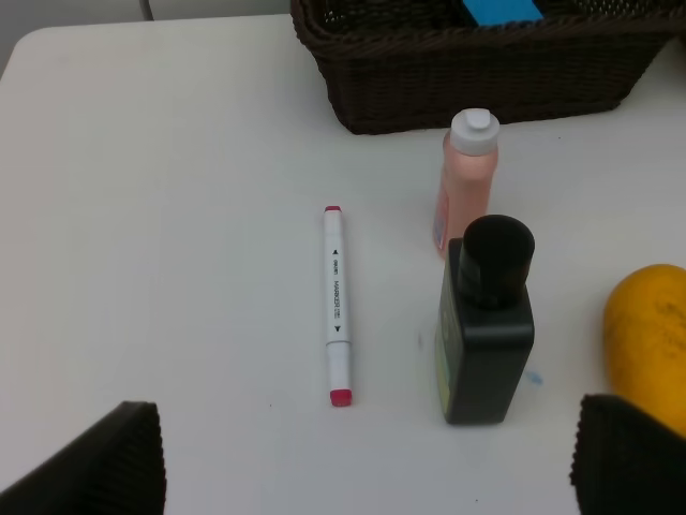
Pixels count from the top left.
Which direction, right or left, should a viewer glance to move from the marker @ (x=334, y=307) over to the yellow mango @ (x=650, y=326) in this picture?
Right.
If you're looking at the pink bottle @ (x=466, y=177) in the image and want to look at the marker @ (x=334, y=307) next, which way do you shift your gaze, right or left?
Left.
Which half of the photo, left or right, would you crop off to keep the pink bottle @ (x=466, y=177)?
Left.
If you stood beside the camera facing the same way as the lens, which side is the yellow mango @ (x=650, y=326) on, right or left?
Right.
